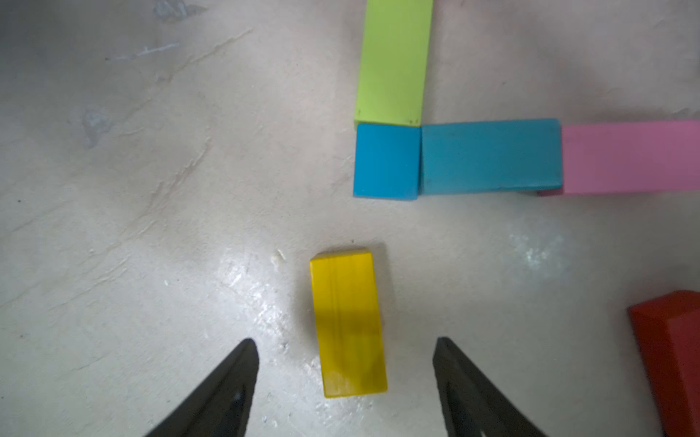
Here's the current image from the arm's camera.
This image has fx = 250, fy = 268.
Up or down in image to aim the fingers at the teal square block at (386, 161)	up
Up or down in image to aim the fingers at the teal rectangle	up
the teal rectangle left-right offset from the gripper axis	right: 6.3 centimetres
the yellow block at (346, 321) separation from fingertips	1.9 centimetres
